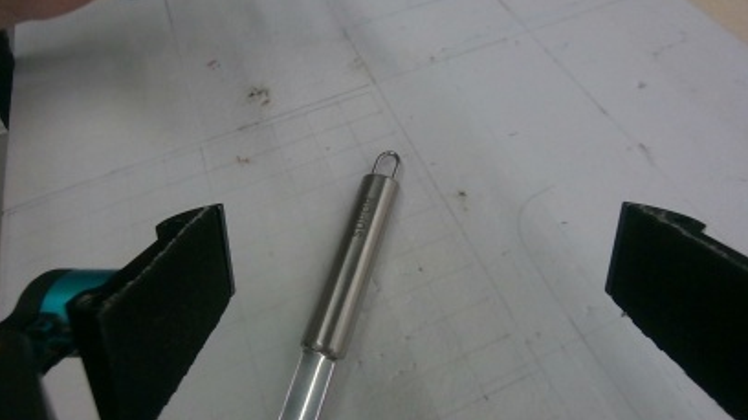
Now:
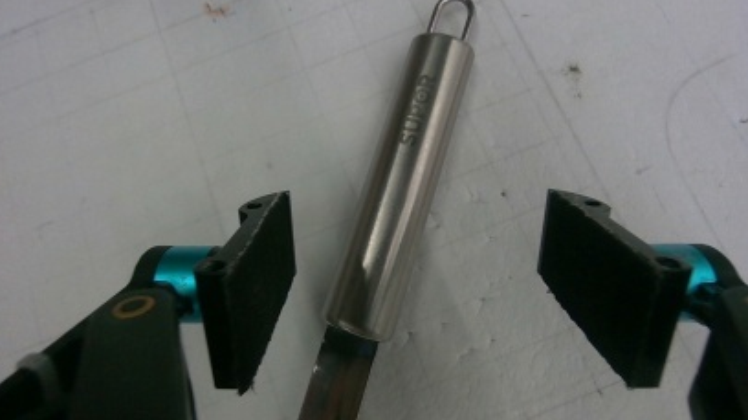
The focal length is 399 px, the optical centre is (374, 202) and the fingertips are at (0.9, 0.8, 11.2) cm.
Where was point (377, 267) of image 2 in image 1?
[337, 309]
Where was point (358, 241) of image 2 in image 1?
[325, 294]
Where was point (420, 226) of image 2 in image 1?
[365, 287]
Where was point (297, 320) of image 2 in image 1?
[284, 354]
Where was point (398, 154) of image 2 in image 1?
[352, 243]
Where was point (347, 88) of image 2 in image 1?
[323, 206]
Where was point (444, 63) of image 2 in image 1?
[381, 190]
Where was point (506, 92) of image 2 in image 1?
[421, 207]
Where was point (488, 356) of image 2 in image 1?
[412, 375]
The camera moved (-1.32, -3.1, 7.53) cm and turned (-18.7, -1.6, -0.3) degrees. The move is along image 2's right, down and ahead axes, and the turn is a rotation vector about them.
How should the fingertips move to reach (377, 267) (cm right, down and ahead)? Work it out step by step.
Same point in image 1: (337, 309)
Lens distortion: small
Without the rotation = (337, 309) rotated by (18.7, 1.6, 0.3) degrees = (349, 176)
Shift in y = 176 − 267 = -91 px
Pixels from centre = 176 − 202 = -26 px
Depth = (focal length × move down − pixels from centre × move ahead) / shift = (399 × (-3.1) − (-26) × 7.53) / (-91) = (-1236.9 − (-195.78)) / (-91) = -1041.12 / (-91) = 11.4 cm
Right of the camera = (x − centre x) × depth / focal length = (377 − 374) × 11.4 / 399 = 0.1 cm
Down from the camera = (y − centre y) × depth / focal length = (267 − 202) × 11.4 / 399 = 1.9 cm
Offset = (right, down, depth) − fingertips = (0.1, 1.9, 11.4) − (0.9, 0.8, 11.2) = (-0.8, 1.1, 0.2) cm
Between the fingers? maybe
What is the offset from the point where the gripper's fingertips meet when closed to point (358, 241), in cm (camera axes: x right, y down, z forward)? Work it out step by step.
Same point in image 1: (325, 294)
Lens distortion: small
Without the rotation = (325, 294) rotated by (18.7, 1.6, 0.3) degrees = (337, 162)
Shift in y = 162 − 241 = -79 px
Pixels from centre = 162 − 202 = -40 px
Depth = (focal length × move down − pixels from centre × move ahead) / shift = (399 × (-3.1) − (-40) × 7.53) / (-79) = (-1236.9 − (-301.2)) / (-79) = -935.7 / (-79) = 11.8 cm
Right of the camera = (x − centre x) × depth / focal length = (358 − 374) × 11.8 / 399 = -0.5 cm
Down from the camera = (y − centre y) × depth / focal length = (241 − 202) × 11.8 / 399 = 1.2 cm
Offset = (right, down, depth) − fingertips = (-0.5, 1.2, 11.8) − (0.9, 0.8, 11.2) = (-1.4, 0.4, 0.6) cm
Between the fingers? maybe
